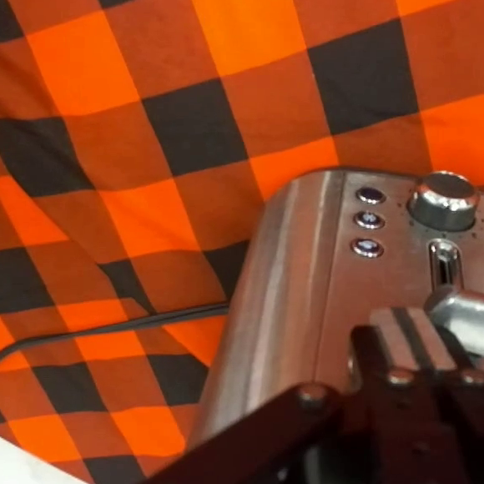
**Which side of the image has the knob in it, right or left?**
right

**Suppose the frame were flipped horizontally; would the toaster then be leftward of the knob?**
no

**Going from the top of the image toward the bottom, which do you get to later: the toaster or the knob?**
the toaster

